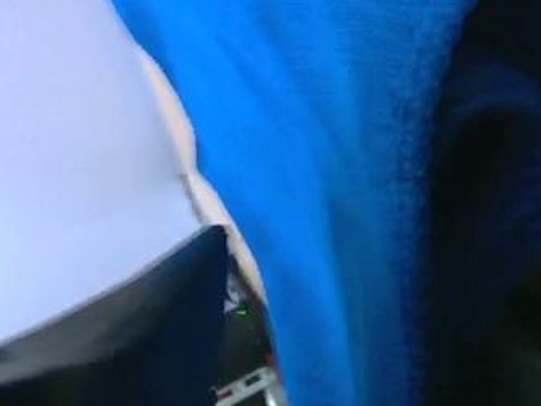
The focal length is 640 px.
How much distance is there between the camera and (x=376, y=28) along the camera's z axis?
0.279ft

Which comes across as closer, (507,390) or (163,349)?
(507,390)

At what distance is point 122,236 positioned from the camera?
839 mm

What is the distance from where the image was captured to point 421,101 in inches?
3.01

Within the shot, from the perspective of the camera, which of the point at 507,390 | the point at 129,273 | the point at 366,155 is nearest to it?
the point at 507,390

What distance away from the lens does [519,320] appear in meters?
0.09

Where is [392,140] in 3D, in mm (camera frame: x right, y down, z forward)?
(16, -8, 83)

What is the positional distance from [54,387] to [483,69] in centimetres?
6.1

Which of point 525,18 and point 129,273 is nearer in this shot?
point 525,18

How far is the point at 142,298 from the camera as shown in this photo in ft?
0.33

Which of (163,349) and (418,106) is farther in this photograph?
(163,349)

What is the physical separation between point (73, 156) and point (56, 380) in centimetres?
74.4

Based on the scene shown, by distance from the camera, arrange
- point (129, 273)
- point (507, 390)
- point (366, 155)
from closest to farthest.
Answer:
point (507, 390) → point (366, 155) → point (129, 273)

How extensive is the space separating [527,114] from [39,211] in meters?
0.77

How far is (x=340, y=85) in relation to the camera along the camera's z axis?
0.329 feet

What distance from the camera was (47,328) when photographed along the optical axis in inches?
3.68

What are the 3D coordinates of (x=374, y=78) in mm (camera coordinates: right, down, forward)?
(14, -17, 87)

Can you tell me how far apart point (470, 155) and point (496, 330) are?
0.080ft

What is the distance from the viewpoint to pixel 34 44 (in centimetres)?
71.7

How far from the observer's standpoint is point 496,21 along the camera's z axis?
0.265 feet

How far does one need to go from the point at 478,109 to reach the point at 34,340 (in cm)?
6.4

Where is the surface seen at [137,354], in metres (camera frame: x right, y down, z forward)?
(-0.017, 0.019, 0.087)

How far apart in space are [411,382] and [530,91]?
0.04 metres
